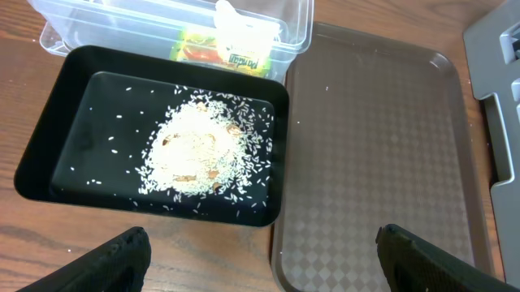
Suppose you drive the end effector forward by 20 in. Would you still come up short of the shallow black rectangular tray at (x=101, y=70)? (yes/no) No.
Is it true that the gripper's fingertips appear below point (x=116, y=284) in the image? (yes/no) No.
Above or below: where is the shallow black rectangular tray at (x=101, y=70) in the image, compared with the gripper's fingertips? Above.
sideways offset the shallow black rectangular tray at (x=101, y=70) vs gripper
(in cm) Left by 21.0 cm.
